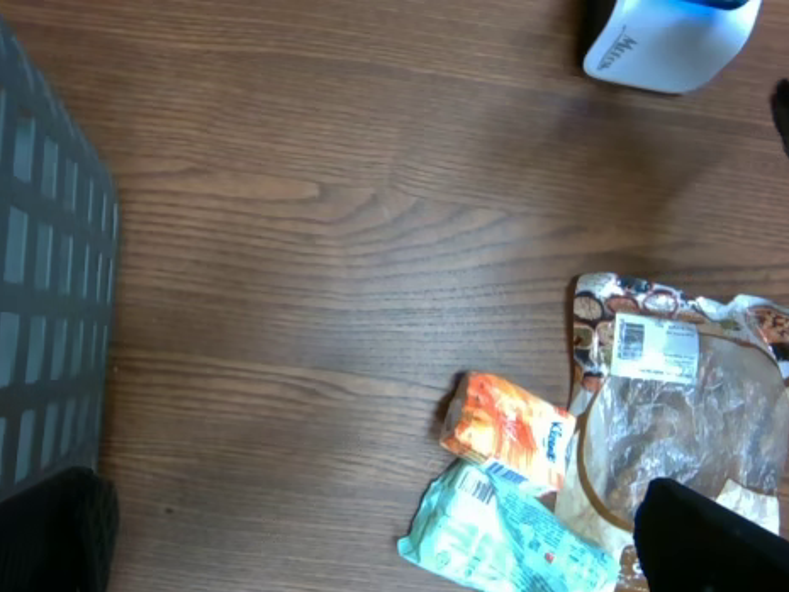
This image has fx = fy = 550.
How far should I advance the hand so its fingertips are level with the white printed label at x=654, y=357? 222 mm in the pointing direction.
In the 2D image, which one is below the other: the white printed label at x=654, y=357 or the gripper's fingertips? The gripper's fingertips appear below the white printed label at x=654, y=357 in the 2D image.
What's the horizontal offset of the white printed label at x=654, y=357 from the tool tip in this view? Roughly 175 mm to the right for the white printed label at x=654, y=357.
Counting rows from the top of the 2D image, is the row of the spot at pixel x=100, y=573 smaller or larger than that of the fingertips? The row number is larger for the spot at pixel x=100, y=573.
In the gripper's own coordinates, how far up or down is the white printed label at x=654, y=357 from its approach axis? For the arm to point straight at the white printed label at x=654, y=357, its up/down shift in the gripper's frame is 107 mm down.
